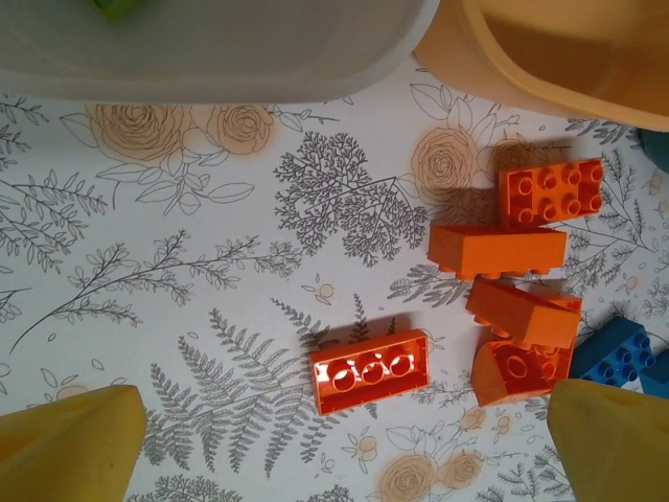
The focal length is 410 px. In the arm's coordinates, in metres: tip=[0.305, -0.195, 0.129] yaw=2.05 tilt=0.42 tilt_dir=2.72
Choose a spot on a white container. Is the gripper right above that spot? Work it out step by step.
White container: pixel (175, 51)
Where the gripper would land: (266, 281)
Error right in the picture ~ -0.033 m
Error up in the picture ~ 0.102 m
Picture right, in the arm's axes = (cos(yaw), sin(yaw)) = (cos(2.05), sin(2.05)) = (-0.461, 0.887)
Picture up, in the arm's axes = (-sin(yaw), cos(yaw)) = (-0.887, -0.461)
Move = error right * picture right + error up * picture up = -0.033 * (-0.461, 0.887) + 0.102 * (-0.887, -0.461) = (-0.075, -0.076) m
New position = tip + move = (0.305, -0.195) + (-0.075, -0.076) = (0.230, -0.271) m
Distance to move = sqrt((-0.075)**2 + (-0.076)**2) = 0.107 m
Lined up (within 0.02 m)? 0.107 >= 0.02, so no
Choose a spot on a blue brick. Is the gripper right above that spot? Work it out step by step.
Blue brick: pixel (612, 358)
Where the gripper would land: (266, 281)
Error right in the picture ~ 0.216 m
Error up in the picture ~ -0.070 m
Picture right, in the arm's axes = (cos(yaw), sin(yaw)) = (cos(2.05), sin(2.05)) = (-0.461, 0.887)
Picture up, in the arm's axes = (-sin(yaw), cos(yaw)) = (-0.887, -0.461)
Move = error right * picture right + error up * picture up = 0.216 * (-0.461, 0.887) + (-0.070) * (-0.887, -0.461) = (-0.037, 0.224) m
New position = tip + move = (0.305, -0.195) + (-0.037, 0.224) = (0.268, 0.029) m
Distance to move = sqrt((-0.037)**2 + 0.224**2) = 0.227 m
Lined up (within 0.02 m)? 0.227 >= 0.02, so no
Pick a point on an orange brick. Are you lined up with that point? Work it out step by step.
Orange brick: pixel (551, 192)
Where the gripper would land: (266, 281)
Error right in the picture ~ 0.152 m
Error up in the picture ~ 0.038 m
Picture right, in the arm's axes = (cos(yaw), sin(yaw)) = (cos(2.05), sin(2.05)) = (-0.461, 0.887)
Picture up, in the arm's axes = (-sin(yaw), cos(yaw)) = (-0.887, -0.461)
Move = error right * picture right + error up * picture up = 0.152 * (-0.461, 0.887) + 0.038 * (-0.887, -0.461) = (-0.104, 0.117) m
New position = tip + move = (0.305, -0.195) + (-0.104, 0.117) = (0.201, -0.078) m
Distance to move = sqrt((-0.104)**2 + 0.117**2) = 0.157 m
Lined up (within 0.02 m)? 0.157 >= 0.02, so no
